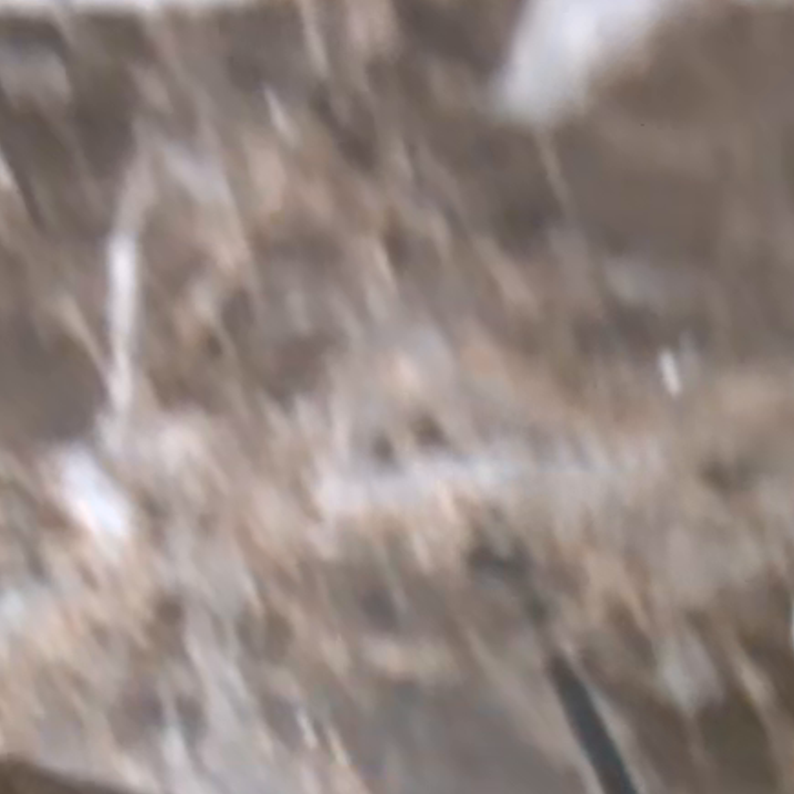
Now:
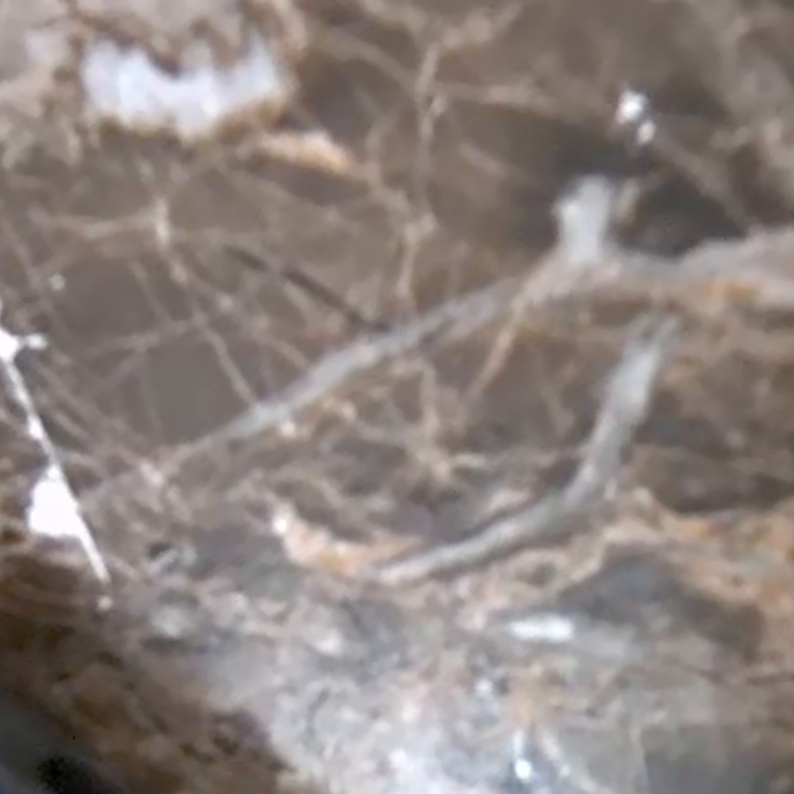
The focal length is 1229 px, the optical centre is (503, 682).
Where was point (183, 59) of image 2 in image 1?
out of view
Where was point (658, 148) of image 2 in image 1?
out of view
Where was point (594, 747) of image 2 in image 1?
out of view
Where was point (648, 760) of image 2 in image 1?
out of view
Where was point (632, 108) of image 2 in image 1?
out of view
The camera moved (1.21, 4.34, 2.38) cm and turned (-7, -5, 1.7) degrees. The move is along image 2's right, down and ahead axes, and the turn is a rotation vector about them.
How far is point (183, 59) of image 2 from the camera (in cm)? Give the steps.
In image 1: out of view, so can't triangulate
Estimated depth ≈ 8.4 cm
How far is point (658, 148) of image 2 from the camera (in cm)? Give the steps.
In image 1: out of view, so can't triangulate
Estimated depth ≈ 7.7 cm
